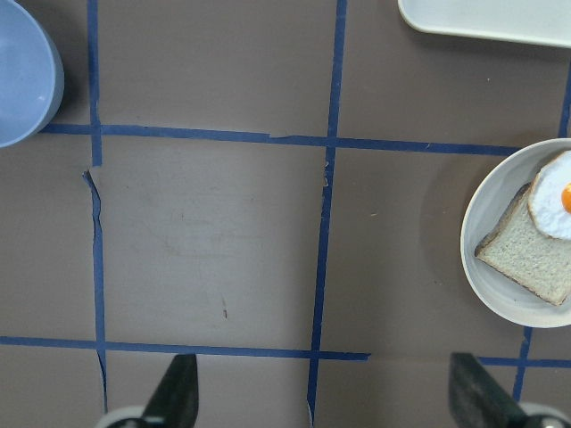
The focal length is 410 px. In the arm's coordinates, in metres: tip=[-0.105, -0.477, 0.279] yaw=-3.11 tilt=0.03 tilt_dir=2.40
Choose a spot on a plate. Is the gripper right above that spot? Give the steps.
Plate: at (504, 296)
Where the gripper would land: (294, 232)
Error right in the image ≈ 0.229 m
Error up in the image ≈ -0.075 m
Image right, in the arm's axes = (cos(yaw), sin(yaw)) = (cos(-3.11), sin(-3.11)) = (-1.000, -0.032)
Image up, in the arm's axes = (-sin(yaw), cos(yaw)) = (0.032, -1.000)
Move = error right × image right + error up × image up = 0.229 × (-1.000, -0.032) + (-0.075) × (0.032, -1.000) = (-0.231, 0.068) m
New position = tip + move = (-0.105, -0.477) + (-0.231, 0.068) = (-0.336, -0.409) m
Distance to move = √((-0.231)² + 0.068²) = 0.241 m
Lined up (within 0.02 m)? 0.241 ≥ 0.02, so no
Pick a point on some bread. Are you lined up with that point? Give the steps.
Bread: at (533, 259)
Where the gripper would land: (294, 232)
Error right in the image ≈ 0.251 m
Error up in the image ≈ -0.031 m
Image right, in the arm's axes = (cos(yaw), sin(yaw)) = (cos(-3.11), sin(-3.11)) = (-1.000, -0.032)
Image up, in the arm's axes = (-sin(yaw), cos(yaw)) = (0.032, -1.000)
Move = error right × image right + error up × image up = 0.251 × (-1.000, -0.032) + (-0.031) × (0.032, -1.000) = (-0.252, 0.023) m
New position = tip + move = (-0.105, -0.477) + (-0.252, 0.023) = (-0.357, -0.454) m
Distance to move = √((-0.252)² + 0.023²) = 0.253 m
Lined up (within 0.02 m)? 0.253 ≥ 0.02, so no
